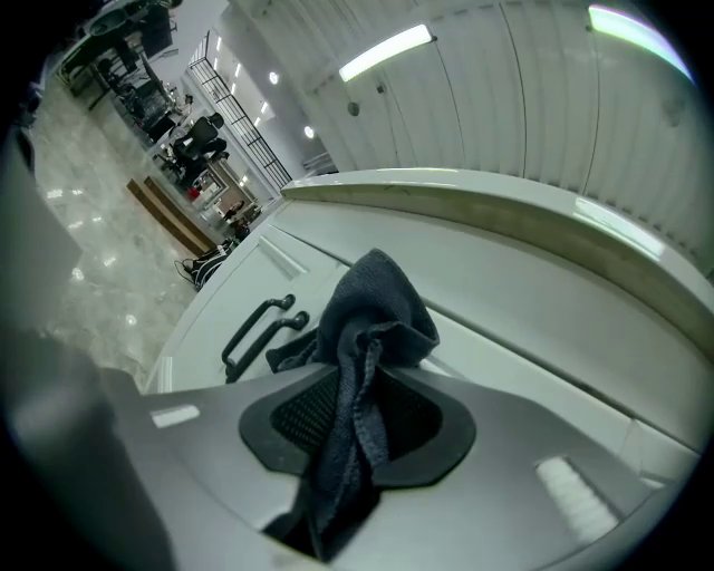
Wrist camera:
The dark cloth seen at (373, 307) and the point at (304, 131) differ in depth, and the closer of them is the dark cloth seen at (373, 307).
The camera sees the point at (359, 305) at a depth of 4.1 inches.
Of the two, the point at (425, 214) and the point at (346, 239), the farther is the point at (346, 239).
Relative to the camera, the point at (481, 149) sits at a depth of 52.2 inches.
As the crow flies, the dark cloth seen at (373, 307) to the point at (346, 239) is 4.7 inches.
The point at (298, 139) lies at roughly 185.7 inches from the camera.
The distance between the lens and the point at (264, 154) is 182.4 inches.
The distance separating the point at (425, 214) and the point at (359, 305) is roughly 5.0 inches.
